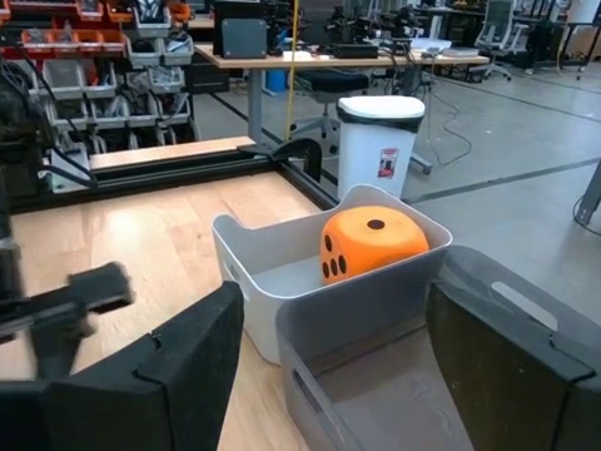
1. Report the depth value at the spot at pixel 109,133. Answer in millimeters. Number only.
1994
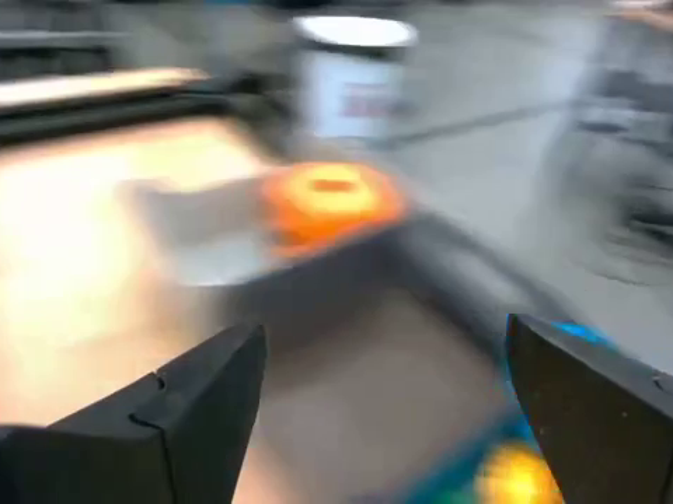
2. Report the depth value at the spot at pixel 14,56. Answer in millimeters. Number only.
1717
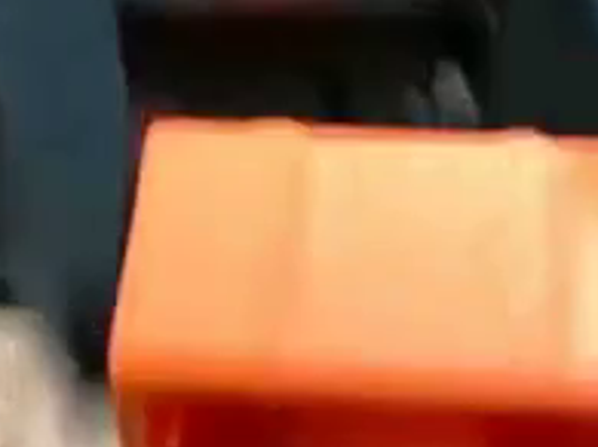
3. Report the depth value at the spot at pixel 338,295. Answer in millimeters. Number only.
55
